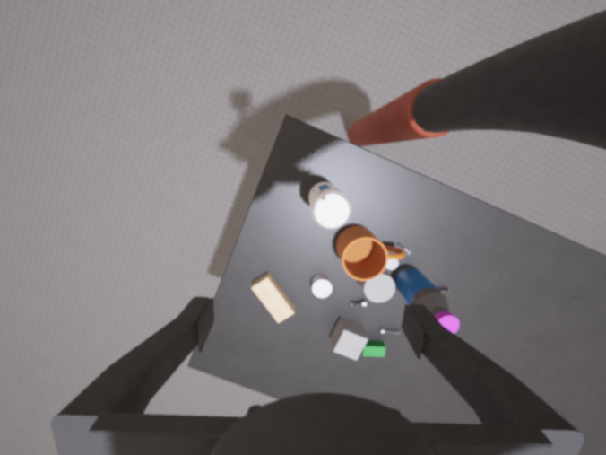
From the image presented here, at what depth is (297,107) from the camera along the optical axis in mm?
1059

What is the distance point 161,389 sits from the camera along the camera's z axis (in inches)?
52.50

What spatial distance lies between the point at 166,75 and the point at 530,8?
124.2 cm

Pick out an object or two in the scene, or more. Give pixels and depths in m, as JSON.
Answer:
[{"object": "block", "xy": [273, 297], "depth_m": 0.548}, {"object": "cylinder", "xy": [379, 288], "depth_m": 0.515}, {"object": "bottle", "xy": [425, 295], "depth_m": 0.456}, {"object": "cap", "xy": [321, 285], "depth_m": 0.543}, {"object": "coin", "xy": [392, 265], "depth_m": 0.562}, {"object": "mug", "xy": [364, 253], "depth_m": 0.554}]

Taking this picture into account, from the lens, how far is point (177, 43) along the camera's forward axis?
1004mm

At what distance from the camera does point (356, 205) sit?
536 millimetres

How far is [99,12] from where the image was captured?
977 millimetres

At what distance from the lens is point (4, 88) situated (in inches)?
40.51

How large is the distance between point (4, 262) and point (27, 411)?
71.9cm

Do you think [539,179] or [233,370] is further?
[539,179]

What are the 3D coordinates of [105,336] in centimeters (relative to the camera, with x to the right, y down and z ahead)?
(-84.3, 46.0, 126.7)

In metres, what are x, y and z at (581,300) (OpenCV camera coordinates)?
(0.527, 0.137, 0.585)

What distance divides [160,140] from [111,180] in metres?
0.249

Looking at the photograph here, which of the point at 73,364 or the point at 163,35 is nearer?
the point at 163,35

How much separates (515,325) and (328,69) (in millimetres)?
913

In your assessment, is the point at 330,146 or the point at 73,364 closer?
the point at 330,146

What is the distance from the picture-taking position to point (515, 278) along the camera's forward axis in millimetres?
573

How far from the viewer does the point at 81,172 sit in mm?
1103
